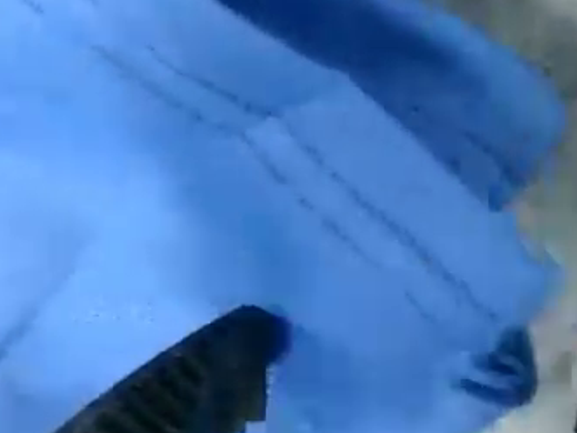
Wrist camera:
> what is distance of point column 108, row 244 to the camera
5 in
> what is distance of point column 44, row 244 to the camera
6 in
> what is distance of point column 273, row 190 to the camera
5 in
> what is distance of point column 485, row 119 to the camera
4 in
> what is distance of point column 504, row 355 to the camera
4 in
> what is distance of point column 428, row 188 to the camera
4 in
